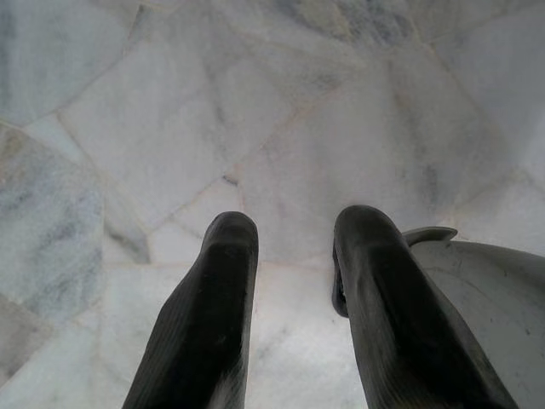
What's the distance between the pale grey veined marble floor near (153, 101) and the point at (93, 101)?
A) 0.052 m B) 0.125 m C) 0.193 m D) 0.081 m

B

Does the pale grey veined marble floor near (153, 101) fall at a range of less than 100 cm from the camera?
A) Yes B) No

A

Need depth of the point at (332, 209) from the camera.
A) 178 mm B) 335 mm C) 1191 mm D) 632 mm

D

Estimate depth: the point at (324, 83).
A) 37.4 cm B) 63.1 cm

B

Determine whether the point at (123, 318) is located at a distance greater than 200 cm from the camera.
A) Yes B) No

B

